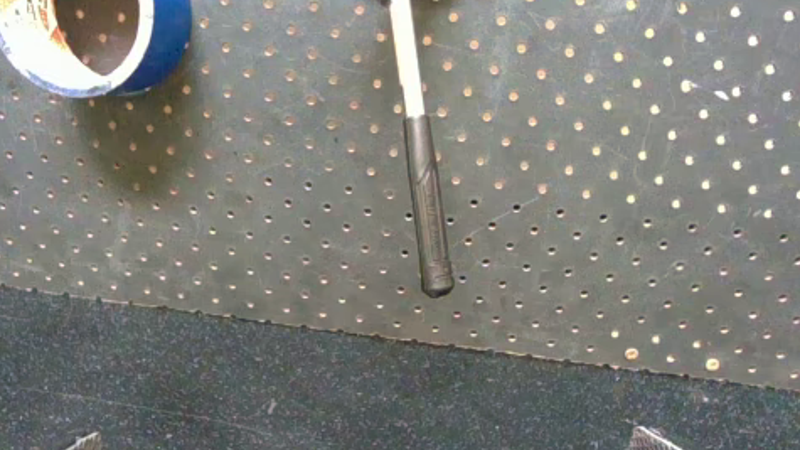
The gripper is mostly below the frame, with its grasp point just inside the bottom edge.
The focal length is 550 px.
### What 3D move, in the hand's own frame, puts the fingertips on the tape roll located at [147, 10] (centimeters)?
11.3 centimeters to the left, 5.8 centimeters up and 22.3 centimeters forward

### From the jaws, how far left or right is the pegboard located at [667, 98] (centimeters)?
15.7 centimeters to the right

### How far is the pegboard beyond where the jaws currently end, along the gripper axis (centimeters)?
around 23.4 centimeters

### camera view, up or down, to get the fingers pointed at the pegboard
up

